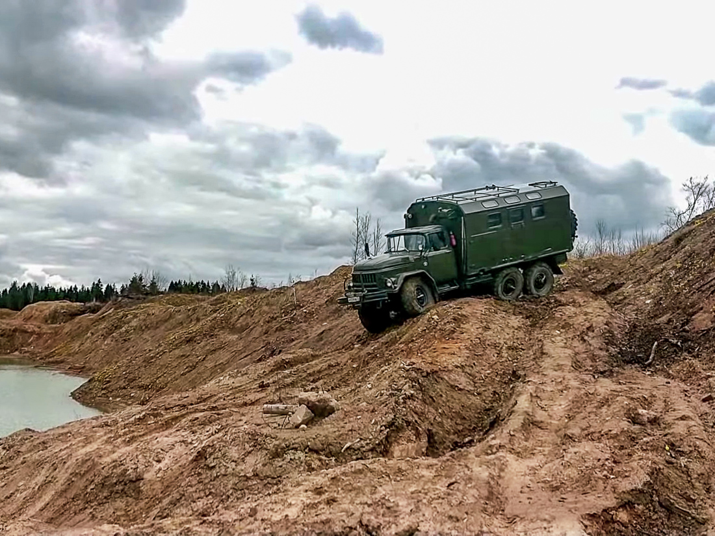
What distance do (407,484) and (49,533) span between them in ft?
16.1

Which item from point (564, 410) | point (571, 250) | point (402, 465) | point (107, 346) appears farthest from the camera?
point (107, 346)

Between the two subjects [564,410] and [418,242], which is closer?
[564,410]

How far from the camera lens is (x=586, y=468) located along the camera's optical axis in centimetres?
846

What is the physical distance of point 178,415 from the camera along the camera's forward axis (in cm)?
1342

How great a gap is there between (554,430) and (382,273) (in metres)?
7.39

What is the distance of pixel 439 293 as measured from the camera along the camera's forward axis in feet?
57.7

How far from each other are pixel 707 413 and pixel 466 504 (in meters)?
4.68

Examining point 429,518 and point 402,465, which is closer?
point 429,518

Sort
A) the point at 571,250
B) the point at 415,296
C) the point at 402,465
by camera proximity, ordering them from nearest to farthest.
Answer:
1. the point at 402,465
2. the point at 415,296
3. the point at 571,250

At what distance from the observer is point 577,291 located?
67.0 feet

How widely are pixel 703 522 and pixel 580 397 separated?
3459mm

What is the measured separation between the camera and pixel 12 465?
13953 mm

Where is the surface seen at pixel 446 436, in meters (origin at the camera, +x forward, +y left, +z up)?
(10.34, -1.31, -2.50)

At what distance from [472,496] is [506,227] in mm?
11653

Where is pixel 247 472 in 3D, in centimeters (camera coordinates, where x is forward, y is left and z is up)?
(897, 141, -263)

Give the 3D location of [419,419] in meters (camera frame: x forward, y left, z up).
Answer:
(10.38, -0.92, -2.25)

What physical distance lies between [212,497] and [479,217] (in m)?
11.3

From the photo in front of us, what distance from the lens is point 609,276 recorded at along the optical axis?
2272 cm

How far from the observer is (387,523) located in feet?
23.6

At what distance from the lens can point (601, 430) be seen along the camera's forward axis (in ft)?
31.6

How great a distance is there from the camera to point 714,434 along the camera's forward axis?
9.51 meters

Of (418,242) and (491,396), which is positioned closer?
(491,396)
